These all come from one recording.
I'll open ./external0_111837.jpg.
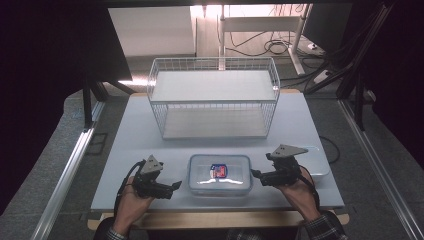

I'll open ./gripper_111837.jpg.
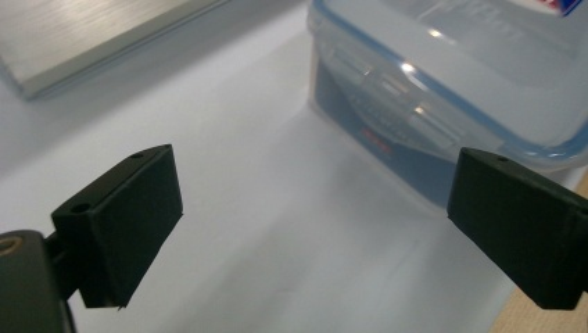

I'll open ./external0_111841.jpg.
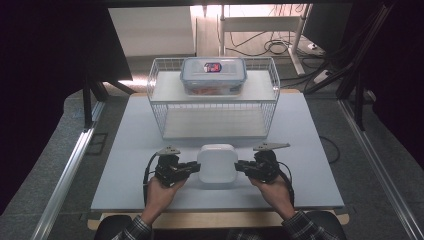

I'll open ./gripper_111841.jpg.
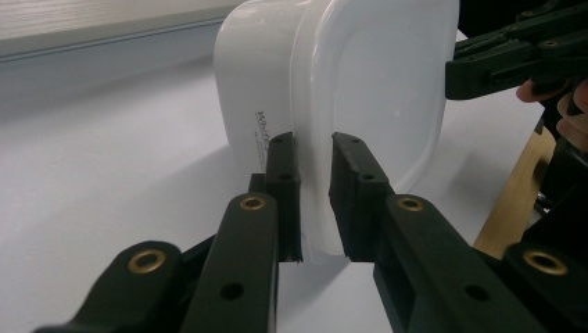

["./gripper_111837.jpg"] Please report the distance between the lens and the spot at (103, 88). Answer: Estimated at 0.192 meters.
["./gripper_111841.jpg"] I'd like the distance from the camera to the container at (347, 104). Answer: The camera is 0.145 meters from the container at (347, 104).
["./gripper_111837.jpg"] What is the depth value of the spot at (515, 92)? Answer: It's about 0.203 meters away.
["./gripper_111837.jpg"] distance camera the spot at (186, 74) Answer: Somewhere near 0.200 meters.
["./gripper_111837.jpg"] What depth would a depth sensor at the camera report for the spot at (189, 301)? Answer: Around 0.133 meters.
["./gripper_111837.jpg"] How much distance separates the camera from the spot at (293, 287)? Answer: It's about 0.138 meters away.
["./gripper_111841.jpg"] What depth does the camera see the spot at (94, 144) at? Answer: Approximately 0.159 meters.
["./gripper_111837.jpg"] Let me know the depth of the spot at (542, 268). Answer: It's 0.067 meters away.
